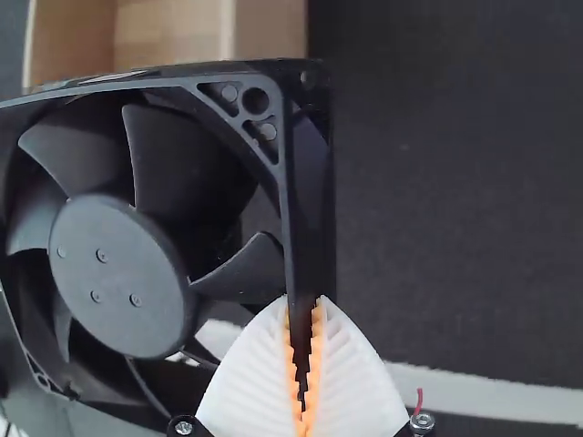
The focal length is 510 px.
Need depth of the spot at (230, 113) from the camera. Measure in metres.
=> 0.120m.
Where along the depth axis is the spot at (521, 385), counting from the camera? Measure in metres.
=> 0.273m.
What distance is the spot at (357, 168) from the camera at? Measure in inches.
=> 11.6in.
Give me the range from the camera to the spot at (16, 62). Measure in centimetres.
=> 40.9cm.
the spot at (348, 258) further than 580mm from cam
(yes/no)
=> No.
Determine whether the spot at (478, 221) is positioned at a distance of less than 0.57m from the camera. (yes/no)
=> Yes.
